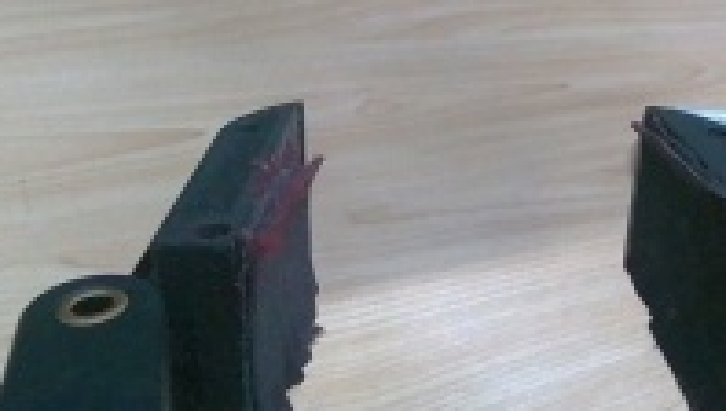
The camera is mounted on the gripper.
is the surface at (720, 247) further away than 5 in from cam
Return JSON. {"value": false}
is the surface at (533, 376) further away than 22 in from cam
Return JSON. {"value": false}
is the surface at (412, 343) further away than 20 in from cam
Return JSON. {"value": false}
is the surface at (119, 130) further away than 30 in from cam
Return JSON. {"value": false}
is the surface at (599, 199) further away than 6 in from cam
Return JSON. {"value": true}
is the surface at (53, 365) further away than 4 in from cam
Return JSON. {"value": false}
